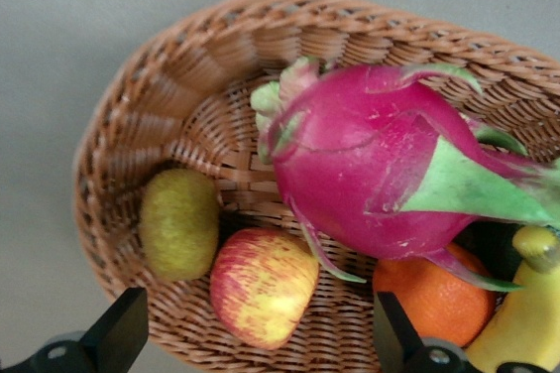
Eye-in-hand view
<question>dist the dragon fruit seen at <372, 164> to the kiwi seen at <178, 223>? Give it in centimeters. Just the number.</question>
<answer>11.0</answer>
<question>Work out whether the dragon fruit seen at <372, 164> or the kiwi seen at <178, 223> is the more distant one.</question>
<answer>kiwi</answer>
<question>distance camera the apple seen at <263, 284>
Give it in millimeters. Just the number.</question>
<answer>217</answer>
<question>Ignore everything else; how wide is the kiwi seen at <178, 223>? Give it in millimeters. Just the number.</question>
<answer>45</answer>
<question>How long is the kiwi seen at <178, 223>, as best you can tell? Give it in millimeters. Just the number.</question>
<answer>64</answer>
